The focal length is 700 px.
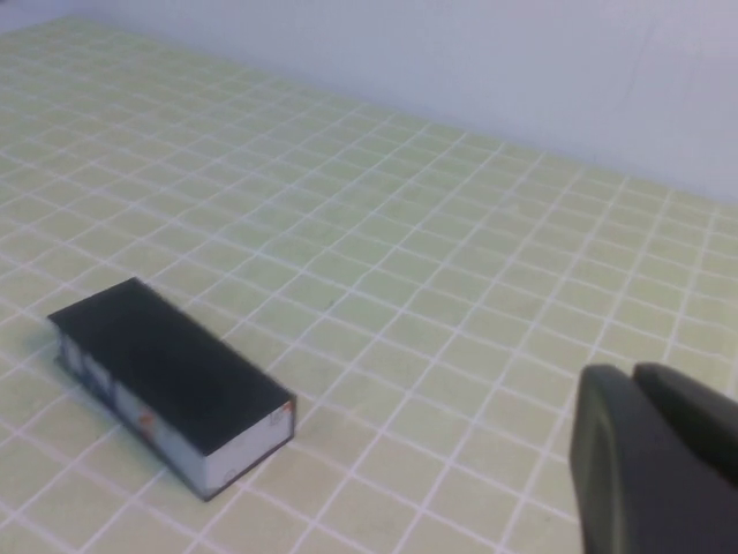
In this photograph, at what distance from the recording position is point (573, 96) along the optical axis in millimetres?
780

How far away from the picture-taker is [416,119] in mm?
898

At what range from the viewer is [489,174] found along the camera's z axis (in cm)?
78.0

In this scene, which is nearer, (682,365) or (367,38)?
(682,365)

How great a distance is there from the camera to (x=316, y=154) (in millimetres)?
806

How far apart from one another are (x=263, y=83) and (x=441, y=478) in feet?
2.289

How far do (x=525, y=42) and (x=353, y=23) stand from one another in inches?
9.02

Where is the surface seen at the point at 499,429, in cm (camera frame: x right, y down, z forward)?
(8.9, 9.3, 47.1)

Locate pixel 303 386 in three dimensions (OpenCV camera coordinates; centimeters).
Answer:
(-4.5, 6.7, 49.8)

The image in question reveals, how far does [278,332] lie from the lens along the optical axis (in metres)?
0.543

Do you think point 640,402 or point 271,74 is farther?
point 271,74

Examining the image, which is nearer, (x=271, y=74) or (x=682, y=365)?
(x=682, y=365)

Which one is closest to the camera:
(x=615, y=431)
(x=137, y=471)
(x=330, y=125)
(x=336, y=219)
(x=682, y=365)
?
(x=615, y=431)

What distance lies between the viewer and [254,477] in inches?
16.91

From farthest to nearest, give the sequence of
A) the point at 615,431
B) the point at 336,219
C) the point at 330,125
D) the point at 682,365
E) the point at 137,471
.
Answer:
the point at 330,125
the point at 336,219
the point at 682,365
the point at 137,471
the point at 615,431

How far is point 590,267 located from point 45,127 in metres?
0.635

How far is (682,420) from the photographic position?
0.314 feet

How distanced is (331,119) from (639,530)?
854mm

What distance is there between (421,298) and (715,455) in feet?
1.635

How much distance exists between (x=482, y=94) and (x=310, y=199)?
270 millimetres

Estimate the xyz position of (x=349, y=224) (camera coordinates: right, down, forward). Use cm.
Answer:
(-1.6, -6.6, 68.1)

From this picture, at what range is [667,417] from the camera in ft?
0.316

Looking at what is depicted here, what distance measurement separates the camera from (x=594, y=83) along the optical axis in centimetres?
76.0
